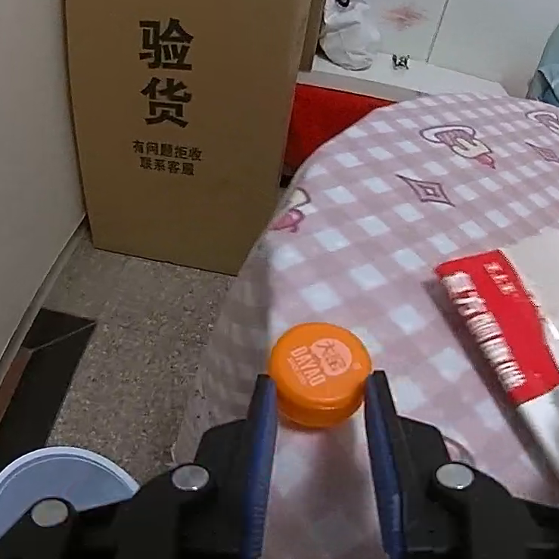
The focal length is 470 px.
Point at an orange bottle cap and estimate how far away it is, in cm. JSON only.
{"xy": [319, 373], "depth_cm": 12.0}
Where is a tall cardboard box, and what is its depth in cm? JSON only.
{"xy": [185, 84], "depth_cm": 78.2}
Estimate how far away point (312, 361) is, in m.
0.122
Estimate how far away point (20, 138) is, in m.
0.694
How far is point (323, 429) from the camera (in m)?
0.132
